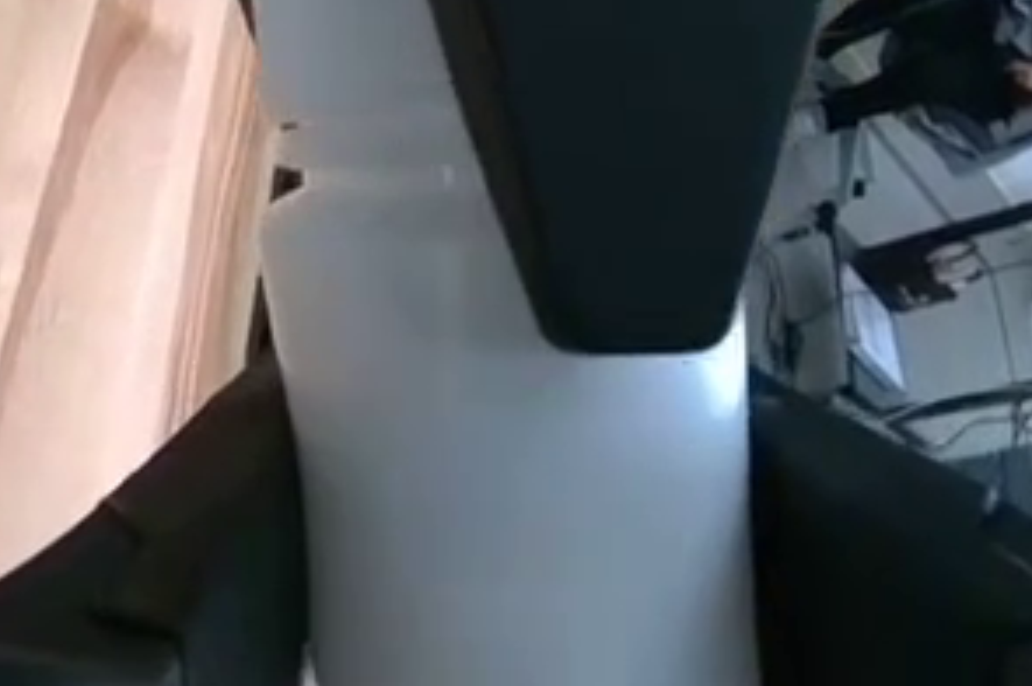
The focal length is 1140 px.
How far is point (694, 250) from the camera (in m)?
0.074
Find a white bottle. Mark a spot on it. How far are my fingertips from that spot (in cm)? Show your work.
Where the fingertips would meet: pixel (533, 405), depth ≈ 10.9 cm
White bottle: pixel (522, 470), depth ≈ 7.8 cm
Forward = object depth - fingertip depth = 7.8 - 10.9 = -3.1 cm
Right of the fingertips ≈ -0.4 cm
Down from the fingertips ≈ -0.1 cm
Straight-line distance = √(forward² + right² + down²) = √((-3.1)² + (-0.4)² + (-0.1)²) = 3.1 cm
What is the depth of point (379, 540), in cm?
8.2
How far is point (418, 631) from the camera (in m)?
0.082
